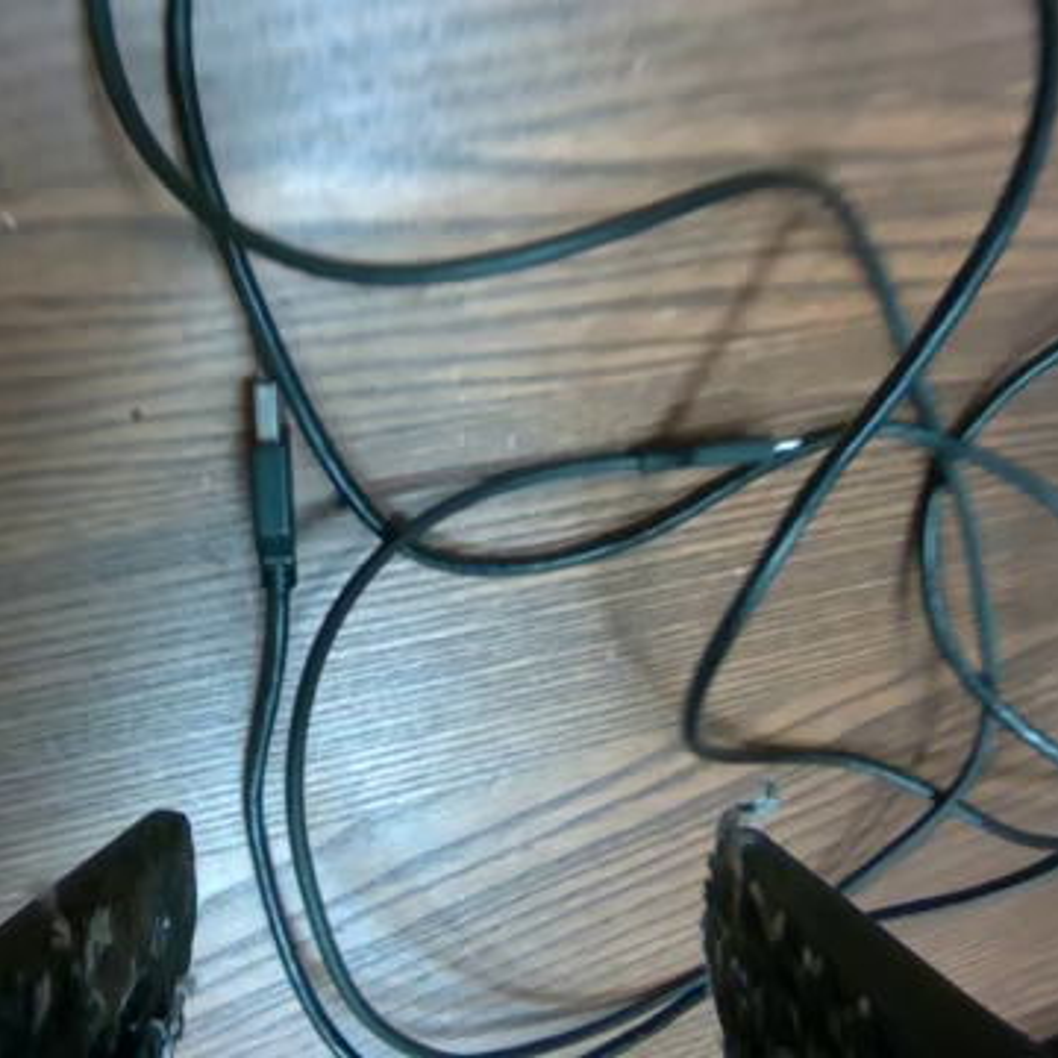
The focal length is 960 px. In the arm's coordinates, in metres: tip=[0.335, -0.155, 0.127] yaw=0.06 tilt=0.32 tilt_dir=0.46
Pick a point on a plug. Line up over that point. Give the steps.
Plug: pixel (271, 483)
Where the gripper would land: (294, 496)
Error right in the image ≈ -0.005 m
Error up in the image ≈ 0.003 m
Image right, in the arm's axes = (cos(yaw), sin(yaw)) = (cos(0.06), sin(0.06)) = (0.998, 0.060)
Image up, in the arm's axes = (-sin(yaw), cos(yaw)) = (-0.060, 0.998)
Move = error right · image right + error up · image up = -0.005 · (0.998, 0.060) + 0.003 · (-0.060, 0.998) = (-0.005, 0.003) m
New position = tip + move = (0.335, -0.155) + (-0.005, 0.003) = (0.330, -0.152) m
Length of the move = √((-0.005)² + 0.003²) = 0.006 m
Lined up before moving (within 0.02 m)? 0.006 < 0.02, so yes
